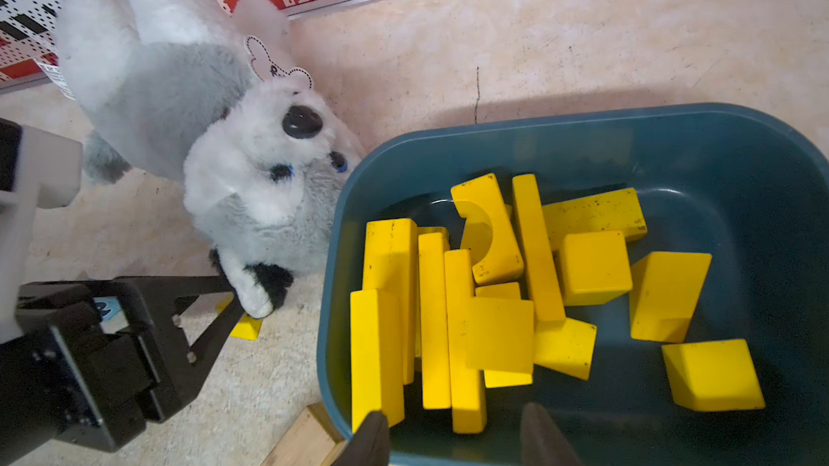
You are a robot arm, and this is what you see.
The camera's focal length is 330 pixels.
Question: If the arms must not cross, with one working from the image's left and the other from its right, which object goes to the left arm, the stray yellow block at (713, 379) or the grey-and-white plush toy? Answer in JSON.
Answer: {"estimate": "the grey-and-white plush toy"}

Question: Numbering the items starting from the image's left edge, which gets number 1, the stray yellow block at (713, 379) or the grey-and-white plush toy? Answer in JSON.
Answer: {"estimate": "the grey-and-white plush toy"}

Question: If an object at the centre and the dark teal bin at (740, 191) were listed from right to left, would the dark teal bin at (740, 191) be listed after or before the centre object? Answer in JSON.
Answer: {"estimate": "before"}

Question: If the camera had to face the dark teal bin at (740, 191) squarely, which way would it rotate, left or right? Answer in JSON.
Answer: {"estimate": "right"}

